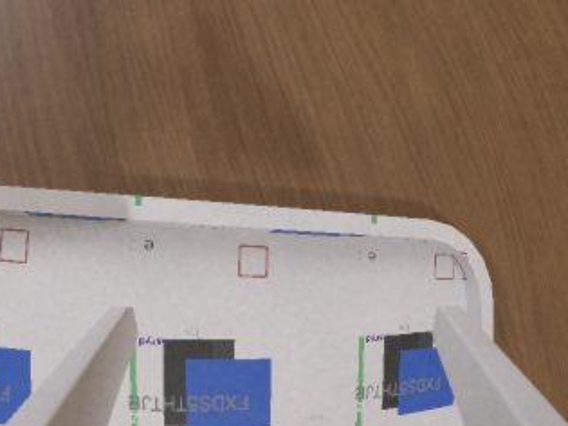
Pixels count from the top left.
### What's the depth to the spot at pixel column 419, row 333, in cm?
15 cm.

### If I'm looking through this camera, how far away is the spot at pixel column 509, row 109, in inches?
7 in.

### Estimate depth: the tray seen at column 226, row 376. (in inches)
5 in.

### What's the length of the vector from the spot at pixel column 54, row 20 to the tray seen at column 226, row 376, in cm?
13 cm.

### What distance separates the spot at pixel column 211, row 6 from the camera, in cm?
15 cm.

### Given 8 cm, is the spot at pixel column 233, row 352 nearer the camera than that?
Nope.

